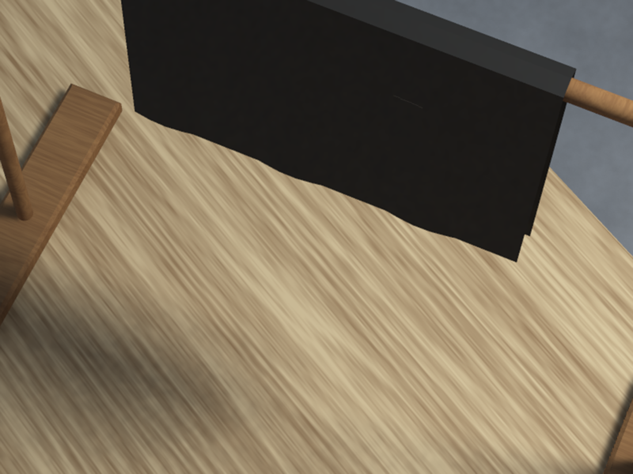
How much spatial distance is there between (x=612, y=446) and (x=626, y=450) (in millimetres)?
14

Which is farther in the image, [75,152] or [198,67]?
[75,152]

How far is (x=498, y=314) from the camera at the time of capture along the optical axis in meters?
0.907

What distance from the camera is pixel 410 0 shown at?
1.923 metres

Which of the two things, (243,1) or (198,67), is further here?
(198,67)

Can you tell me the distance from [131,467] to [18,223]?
14.2 cm

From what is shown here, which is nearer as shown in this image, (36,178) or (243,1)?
(243,1)

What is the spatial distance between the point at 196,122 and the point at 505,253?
13.5cm

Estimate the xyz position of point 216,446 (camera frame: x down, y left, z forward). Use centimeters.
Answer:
(10.3, 4.9, 87.3)

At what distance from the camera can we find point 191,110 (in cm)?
71.3

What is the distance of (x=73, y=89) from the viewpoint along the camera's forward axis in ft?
3.106

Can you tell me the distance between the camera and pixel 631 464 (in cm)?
86.0

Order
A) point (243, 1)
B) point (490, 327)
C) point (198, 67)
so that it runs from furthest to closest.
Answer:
point (490, 327), point (198, 67), point (243, 1)

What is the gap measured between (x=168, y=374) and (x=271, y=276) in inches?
2.95

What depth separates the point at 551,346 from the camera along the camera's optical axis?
899 millimetres

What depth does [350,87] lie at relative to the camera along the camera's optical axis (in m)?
0.647

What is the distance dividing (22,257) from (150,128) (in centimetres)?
10.3

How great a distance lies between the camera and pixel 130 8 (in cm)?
66.5

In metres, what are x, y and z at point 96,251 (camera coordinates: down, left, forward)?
(0.008, 0.114, 0.919)

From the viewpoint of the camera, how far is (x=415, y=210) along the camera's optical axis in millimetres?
702

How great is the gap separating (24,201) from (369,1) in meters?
0.338

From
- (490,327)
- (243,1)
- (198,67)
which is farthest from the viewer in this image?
(490,327)

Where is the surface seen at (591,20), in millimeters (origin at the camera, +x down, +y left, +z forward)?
(-234, -297, 1916)
